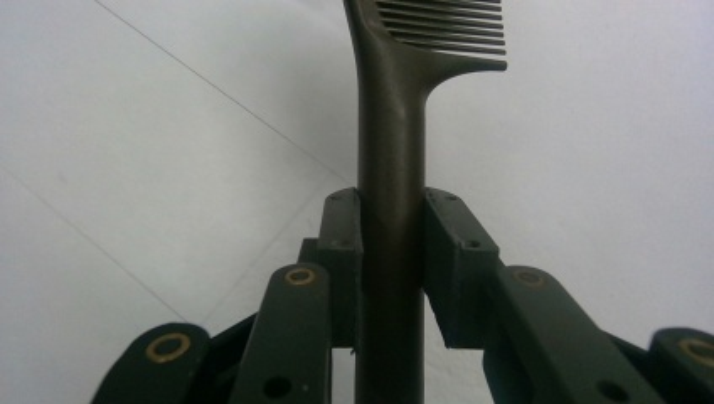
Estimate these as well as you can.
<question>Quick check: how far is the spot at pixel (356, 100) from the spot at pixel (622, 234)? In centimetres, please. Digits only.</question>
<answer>15.2</answer>
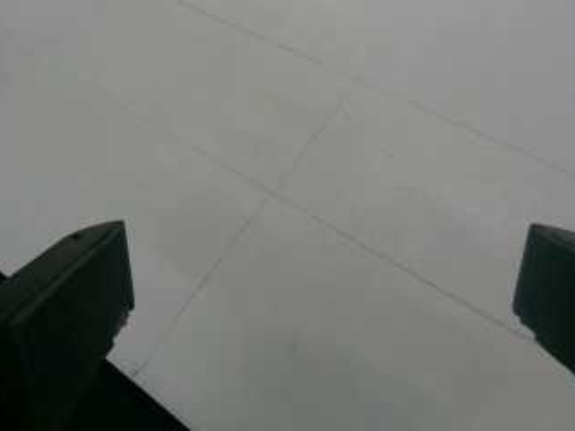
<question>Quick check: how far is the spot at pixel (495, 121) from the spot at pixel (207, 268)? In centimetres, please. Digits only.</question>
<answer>17.7</answer>
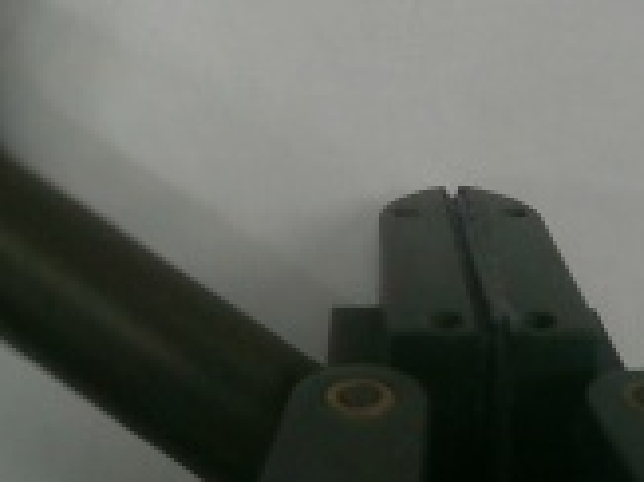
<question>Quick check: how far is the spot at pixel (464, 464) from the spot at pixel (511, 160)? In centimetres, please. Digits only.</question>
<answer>4.9</answer>
